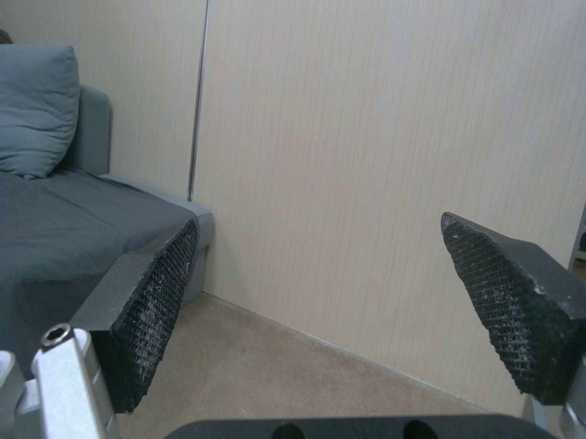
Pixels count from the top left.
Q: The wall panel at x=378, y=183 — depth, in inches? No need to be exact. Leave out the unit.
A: 39
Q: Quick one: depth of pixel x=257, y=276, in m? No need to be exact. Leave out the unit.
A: 1.17
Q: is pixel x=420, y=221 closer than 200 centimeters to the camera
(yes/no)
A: Yes
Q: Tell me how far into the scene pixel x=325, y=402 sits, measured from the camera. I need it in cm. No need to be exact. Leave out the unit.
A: 86
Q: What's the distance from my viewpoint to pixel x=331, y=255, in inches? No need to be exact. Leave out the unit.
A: 42
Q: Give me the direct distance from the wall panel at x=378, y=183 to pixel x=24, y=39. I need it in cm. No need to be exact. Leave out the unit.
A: 169
